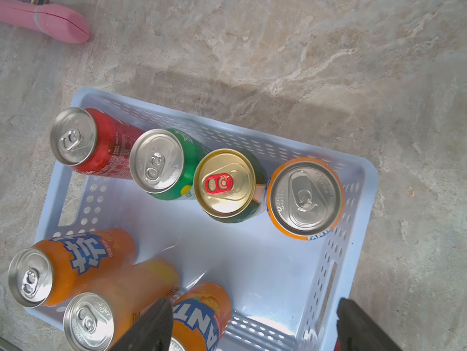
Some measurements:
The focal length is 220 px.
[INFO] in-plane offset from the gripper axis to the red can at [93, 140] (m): left: 0.158 and up: 0.028
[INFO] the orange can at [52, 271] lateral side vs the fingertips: left
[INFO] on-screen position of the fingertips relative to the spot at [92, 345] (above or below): above
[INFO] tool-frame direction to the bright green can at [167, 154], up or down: up
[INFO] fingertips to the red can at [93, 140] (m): 0.216
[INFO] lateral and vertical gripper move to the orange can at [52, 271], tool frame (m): left: 0.199 and down: 0.079
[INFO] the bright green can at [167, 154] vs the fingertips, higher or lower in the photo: higher
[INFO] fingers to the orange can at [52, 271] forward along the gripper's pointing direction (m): 0.092
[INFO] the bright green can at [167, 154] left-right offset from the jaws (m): left: 0.080
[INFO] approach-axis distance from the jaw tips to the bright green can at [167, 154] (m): 0.125
